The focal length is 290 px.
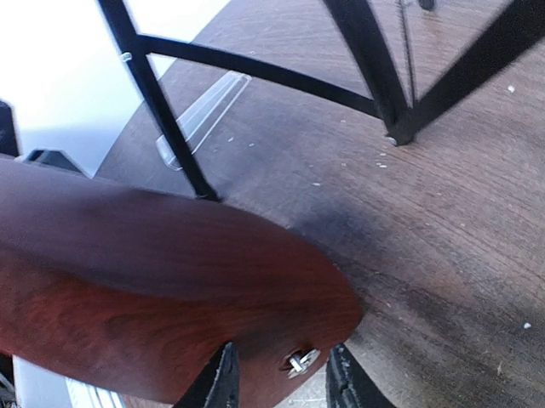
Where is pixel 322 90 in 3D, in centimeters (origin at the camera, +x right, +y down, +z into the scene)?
(2.5, -6.2, 15.1)

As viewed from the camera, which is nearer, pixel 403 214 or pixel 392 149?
pixel 403 214

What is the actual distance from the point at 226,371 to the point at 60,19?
25.89 inches

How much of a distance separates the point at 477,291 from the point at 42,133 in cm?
70.4

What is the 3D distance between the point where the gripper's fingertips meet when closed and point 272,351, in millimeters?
9

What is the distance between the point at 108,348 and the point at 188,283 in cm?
3.3

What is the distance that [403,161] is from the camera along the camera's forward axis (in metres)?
0.172

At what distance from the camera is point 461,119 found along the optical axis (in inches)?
6.22

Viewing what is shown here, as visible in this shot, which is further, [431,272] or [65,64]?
[65,64]

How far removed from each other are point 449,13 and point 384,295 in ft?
0.838

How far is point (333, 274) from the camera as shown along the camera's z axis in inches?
5.15

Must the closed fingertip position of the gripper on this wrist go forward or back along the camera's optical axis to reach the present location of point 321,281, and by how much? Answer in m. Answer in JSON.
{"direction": "forward", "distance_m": 0.028}

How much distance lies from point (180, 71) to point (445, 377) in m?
0.548

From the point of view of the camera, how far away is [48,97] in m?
0.434

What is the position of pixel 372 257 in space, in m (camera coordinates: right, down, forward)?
(0.055, 0.032, 0.159)

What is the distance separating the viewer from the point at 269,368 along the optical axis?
0.105 meters

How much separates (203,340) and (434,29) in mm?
282

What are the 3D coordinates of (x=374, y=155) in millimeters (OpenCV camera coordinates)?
(66, -32, 186)

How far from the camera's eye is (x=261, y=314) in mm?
91

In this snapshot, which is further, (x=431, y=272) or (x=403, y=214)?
(x=403, y=214)

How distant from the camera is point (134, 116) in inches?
20.07

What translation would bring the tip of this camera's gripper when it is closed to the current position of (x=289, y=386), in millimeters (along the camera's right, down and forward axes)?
(5, 35, 29)

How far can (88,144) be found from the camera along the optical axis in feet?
1.725

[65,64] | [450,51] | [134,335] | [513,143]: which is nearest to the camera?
[134,335]

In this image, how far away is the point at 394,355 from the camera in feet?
0.419

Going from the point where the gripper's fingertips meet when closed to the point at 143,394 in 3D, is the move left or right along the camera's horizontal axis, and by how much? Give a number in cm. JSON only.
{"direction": "left", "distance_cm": 4.9}

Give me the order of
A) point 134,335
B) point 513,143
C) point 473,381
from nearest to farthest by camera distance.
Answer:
1. point 134,335
2. point 473,381
3. point 513,143
